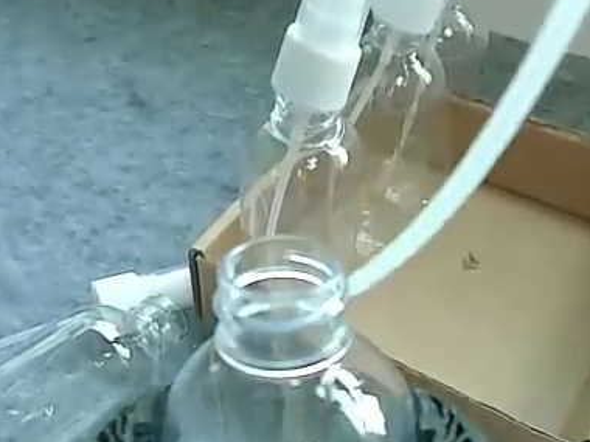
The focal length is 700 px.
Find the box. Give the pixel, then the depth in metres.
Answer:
[575,304], 0.292 metres

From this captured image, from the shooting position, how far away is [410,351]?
0.271 metres

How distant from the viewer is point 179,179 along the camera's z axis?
344 mm

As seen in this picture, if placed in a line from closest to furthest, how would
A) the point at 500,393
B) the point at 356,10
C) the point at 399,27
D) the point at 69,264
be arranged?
the point at 356,10 → the point at 399,27 → the point at 500,393 → the point at 69,264

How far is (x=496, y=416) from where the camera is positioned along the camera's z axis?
210 mm

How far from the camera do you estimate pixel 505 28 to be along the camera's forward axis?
46.4cm

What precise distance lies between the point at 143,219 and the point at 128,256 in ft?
0.078

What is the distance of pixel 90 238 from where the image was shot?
31.3 cm

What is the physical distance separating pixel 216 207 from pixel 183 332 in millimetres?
75

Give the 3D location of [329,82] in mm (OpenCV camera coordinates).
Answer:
(10, -38, 197)

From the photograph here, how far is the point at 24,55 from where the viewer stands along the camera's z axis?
1.382ft

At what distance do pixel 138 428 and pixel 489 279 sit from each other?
0.224 meters

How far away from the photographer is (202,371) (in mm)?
109

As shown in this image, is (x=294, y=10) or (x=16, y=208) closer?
(x=16, y=208)

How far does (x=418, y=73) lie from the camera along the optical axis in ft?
0.833

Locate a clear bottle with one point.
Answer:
[281, 430]

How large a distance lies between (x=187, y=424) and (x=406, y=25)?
170 mm

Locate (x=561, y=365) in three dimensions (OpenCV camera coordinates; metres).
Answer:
(0.104, 0.056, 0.268)

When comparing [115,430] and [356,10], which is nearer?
[115,430]
